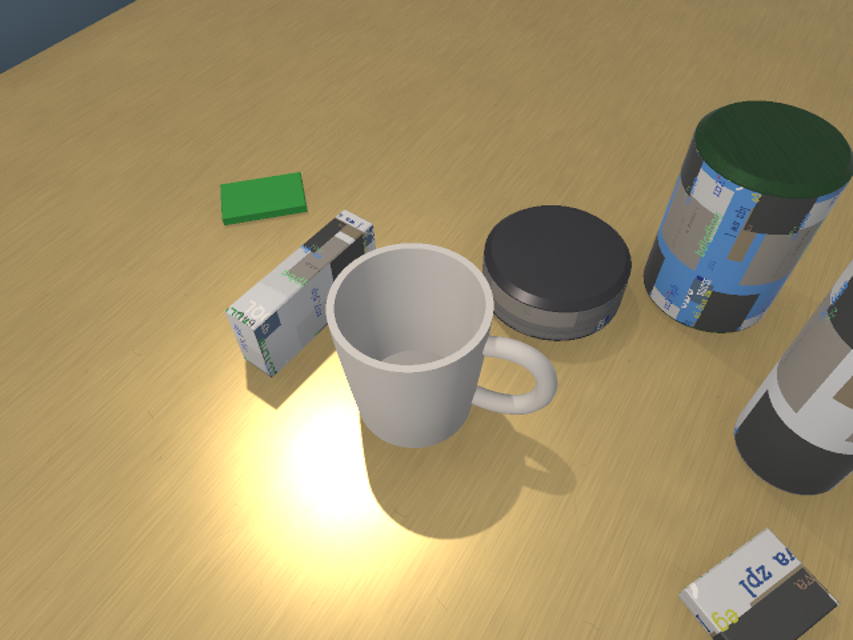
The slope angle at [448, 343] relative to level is 85°.
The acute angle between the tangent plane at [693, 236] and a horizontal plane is 90°.
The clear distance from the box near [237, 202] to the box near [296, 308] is 5.9 cm.
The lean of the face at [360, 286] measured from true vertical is 4°.
